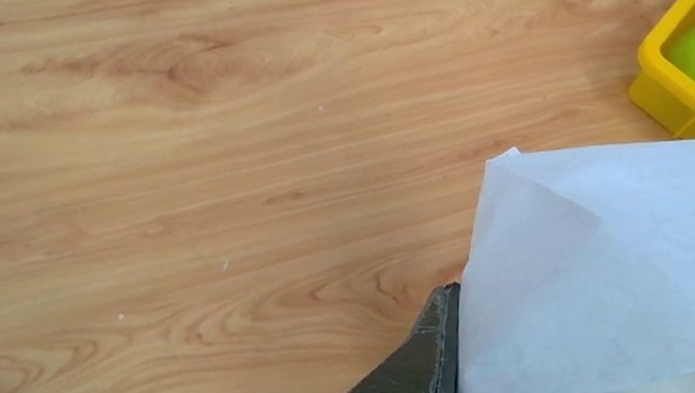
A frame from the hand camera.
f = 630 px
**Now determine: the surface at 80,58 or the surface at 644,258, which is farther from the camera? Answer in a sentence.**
Looking at the surface at 80,58 and the surface at 644,258, the one further back is the surface at 80,58.

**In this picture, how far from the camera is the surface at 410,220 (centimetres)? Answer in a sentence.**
Relative to the camera, the surface at 410,220 sits at a depth of 42.1 centimetres.

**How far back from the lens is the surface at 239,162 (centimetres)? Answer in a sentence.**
From the lens, the surface at 239,162 is about 43.3 centimetres away.

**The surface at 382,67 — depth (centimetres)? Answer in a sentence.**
From where the picture was taken, the surface at 382,67 is about 46.4 centimetres away.

